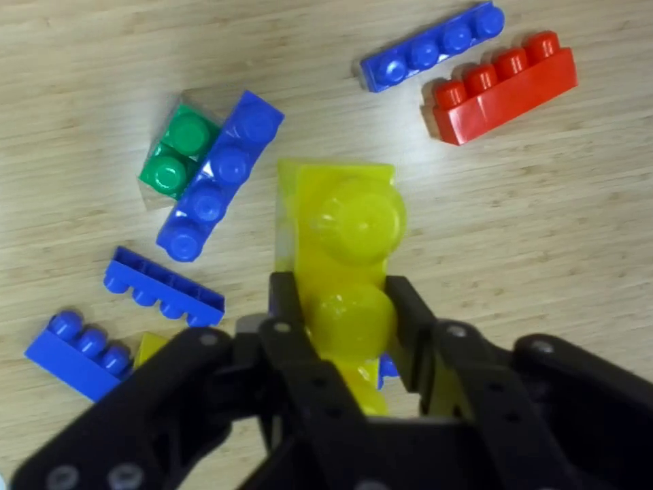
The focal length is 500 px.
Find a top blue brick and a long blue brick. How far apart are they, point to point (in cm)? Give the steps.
Top blue brick: pixel (454, 36), depth ~ 44.4 cm
Long blue brick: pixel (73, 351), depth ~ 51.6 cm
Gap in the image plane ~ 46.9 cm
Depth gap = 51.6 - 44.4 = 7.2 cm
Straight-line distance = sqrt(gap in the image plane**2 + depth gap**2) = sqrt(46.9**2 + 7.2**2) = 47.4 cm
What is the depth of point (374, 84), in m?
0.467
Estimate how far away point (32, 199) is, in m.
0.485
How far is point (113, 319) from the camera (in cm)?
53.8
